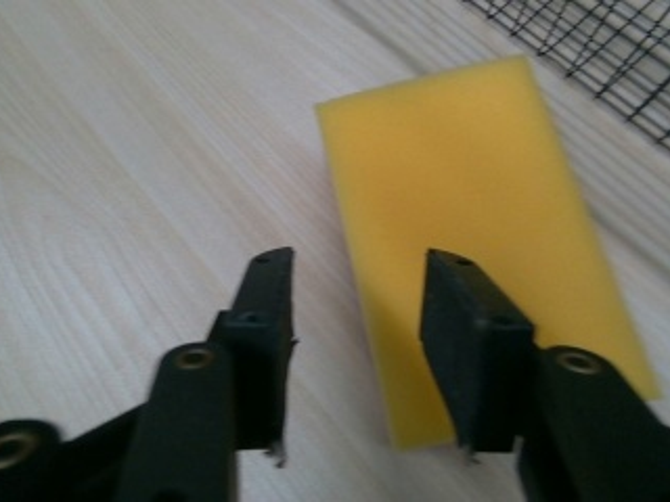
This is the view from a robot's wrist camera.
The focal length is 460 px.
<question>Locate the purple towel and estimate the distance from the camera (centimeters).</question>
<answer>No purple towel in this image.</answer>
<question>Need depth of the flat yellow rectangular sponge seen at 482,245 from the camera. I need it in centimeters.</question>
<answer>12.0 centimeters.</answer>
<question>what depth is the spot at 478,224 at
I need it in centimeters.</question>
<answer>12.9 centimeters.</answer>
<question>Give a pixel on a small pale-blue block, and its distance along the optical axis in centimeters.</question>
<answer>Not in frame.</answer>
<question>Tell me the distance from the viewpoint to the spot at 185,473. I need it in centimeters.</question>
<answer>4.8 centimeters.</answer>
